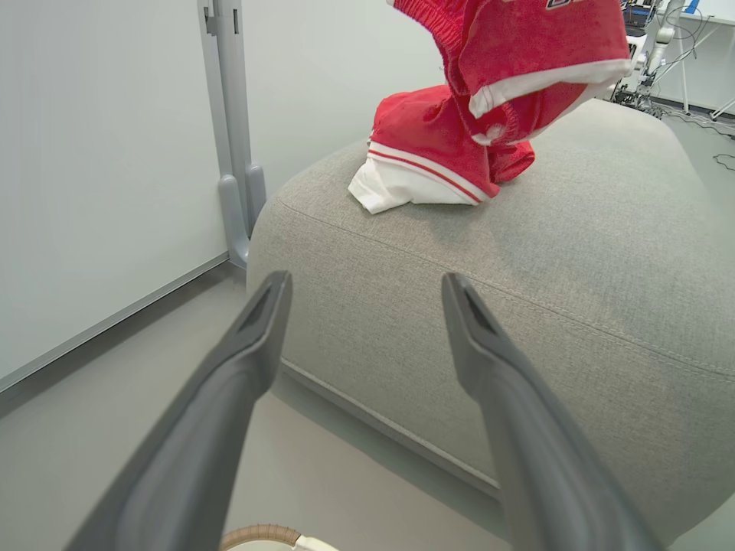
Looking through the camera, the seat at pixel column 555, row 267 is about 340 millimeters away.
Between pixel column 643, row 414 and pixel column 40, row 43, the greater distance from the camera belongs to pixel column 40, row 43.
Relative to the camera, pixel column 44, row 82 sits at a depth of 391 millimeters.
Pixel column 445, row 441 lies at roughly 413 millimeters from the camera.
The z-distance from the camera to pixel column 319, row 266 is 400 millimeters.
The direct distance between pixel column 380, row 308 and pixel column 44, row 82 works out to 463 millimeters.
In camera coordinates, pixel column 33, row 115 has a depth of 394 millimeters.
